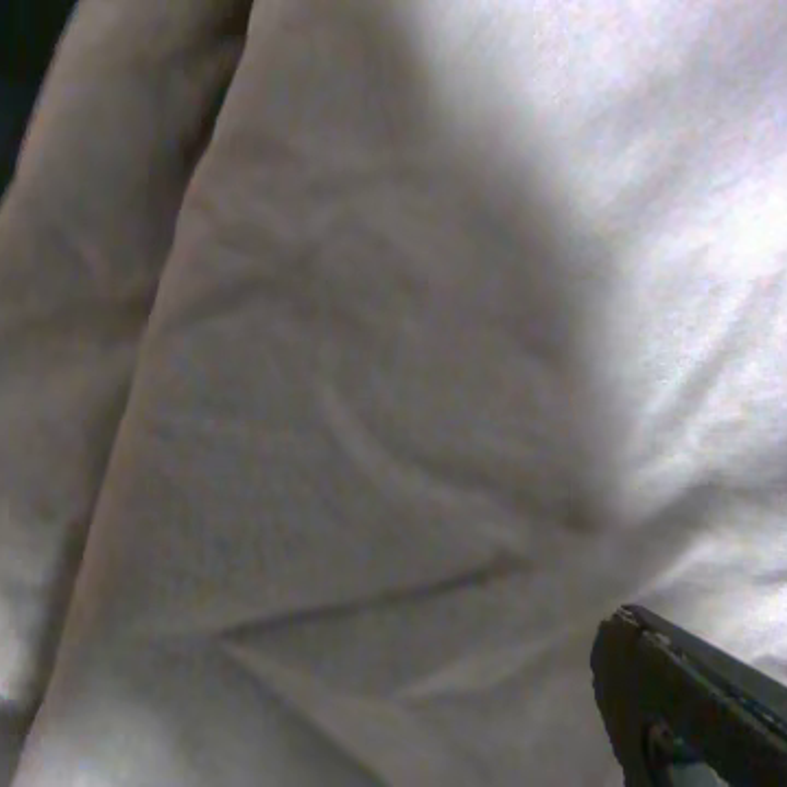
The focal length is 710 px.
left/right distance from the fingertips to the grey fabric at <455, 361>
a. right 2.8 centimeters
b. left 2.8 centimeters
a.
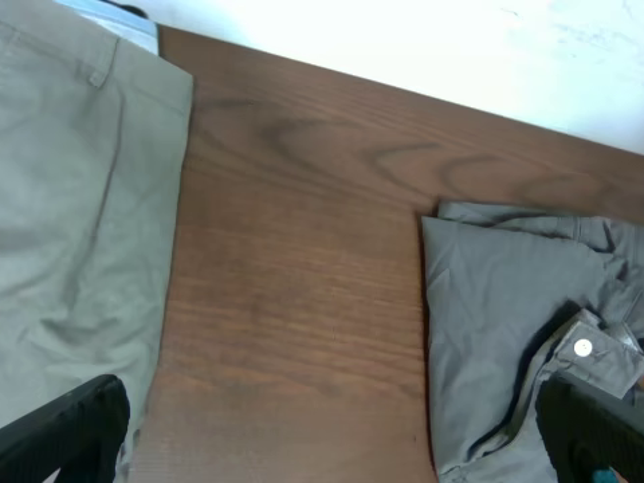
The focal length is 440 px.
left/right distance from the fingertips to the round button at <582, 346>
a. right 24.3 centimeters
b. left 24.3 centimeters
a.
